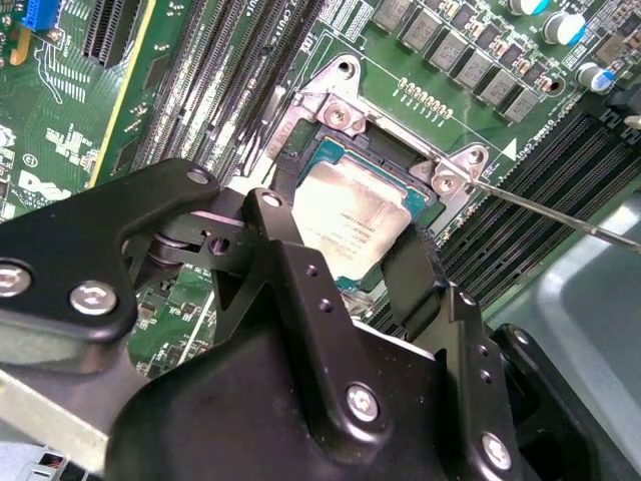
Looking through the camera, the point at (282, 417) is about 6.0 cm away.
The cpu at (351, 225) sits 15.0 cm from the camera.
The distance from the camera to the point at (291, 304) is 7.6 cm.
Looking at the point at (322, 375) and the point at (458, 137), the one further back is the point at (458, 137).
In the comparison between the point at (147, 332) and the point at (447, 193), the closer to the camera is the point at (447, 193).
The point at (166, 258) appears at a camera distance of 10.0 cm.
